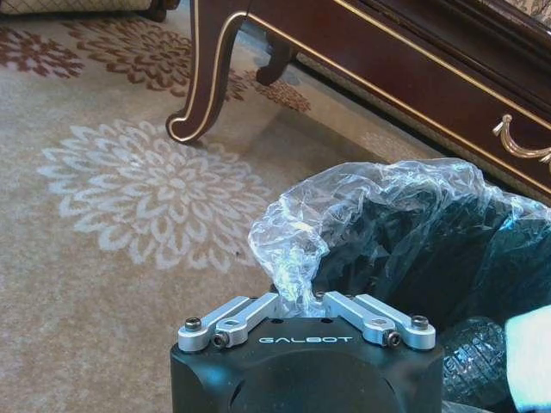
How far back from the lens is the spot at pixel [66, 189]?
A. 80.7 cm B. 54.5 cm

B.

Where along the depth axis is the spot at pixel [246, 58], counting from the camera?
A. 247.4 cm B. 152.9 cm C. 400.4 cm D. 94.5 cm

B.

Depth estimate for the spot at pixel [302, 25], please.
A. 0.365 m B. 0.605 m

B.

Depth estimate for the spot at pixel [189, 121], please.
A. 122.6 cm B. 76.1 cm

B.

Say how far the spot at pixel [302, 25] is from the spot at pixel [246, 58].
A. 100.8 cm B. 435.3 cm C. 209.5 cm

A.

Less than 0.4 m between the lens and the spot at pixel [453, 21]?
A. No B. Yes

A.

